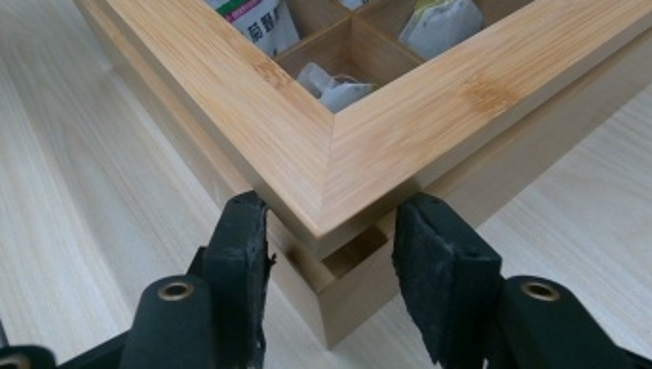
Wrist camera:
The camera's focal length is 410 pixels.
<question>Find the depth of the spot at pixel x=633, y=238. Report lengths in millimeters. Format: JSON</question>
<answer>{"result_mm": 190}</answer>
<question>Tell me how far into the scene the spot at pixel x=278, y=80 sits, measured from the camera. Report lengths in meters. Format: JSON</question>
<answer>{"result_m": 0.100}</answer>
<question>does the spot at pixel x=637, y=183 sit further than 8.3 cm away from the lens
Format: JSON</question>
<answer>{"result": true}</answer>
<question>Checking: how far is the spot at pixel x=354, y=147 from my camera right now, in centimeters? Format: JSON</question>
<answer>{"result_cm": 9.0}</answer>
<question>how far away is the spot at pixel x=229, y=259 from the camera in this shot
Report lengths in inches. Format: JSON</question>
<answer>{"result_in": 2.7}</answer>
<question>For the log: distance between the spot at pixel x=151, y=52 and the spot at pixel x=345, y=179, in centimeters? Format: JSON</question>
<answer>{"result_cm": 7.0}</answer>
